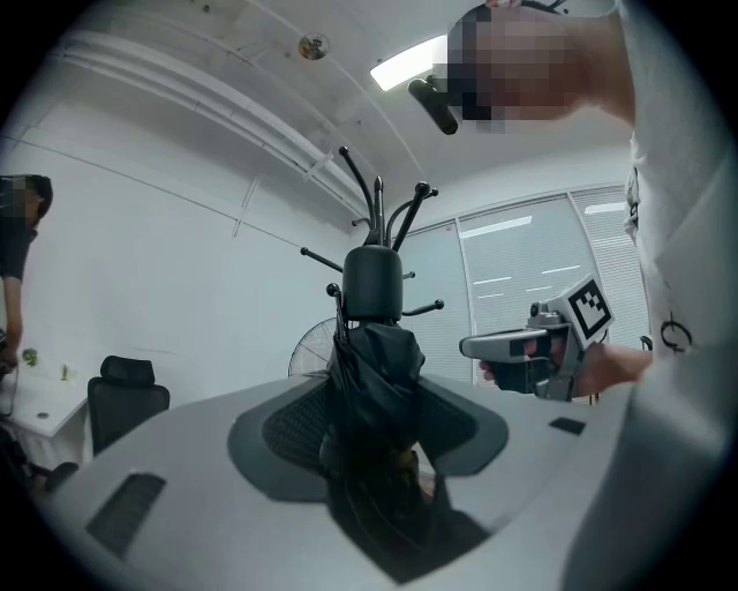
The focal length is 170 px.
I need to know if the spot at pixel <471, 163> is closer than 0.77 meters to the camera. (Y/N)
N
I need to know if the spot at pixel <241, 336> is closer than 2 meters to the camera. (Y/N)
Y
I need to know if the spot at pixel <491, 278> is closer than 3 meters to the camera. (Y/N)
Y
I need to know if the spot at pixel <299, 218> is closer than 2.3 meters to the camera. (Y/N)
Y
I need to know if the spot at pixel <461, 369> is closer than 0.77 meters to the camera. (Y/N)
N
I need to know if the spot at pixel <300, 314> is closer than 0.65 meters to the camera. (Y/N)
N
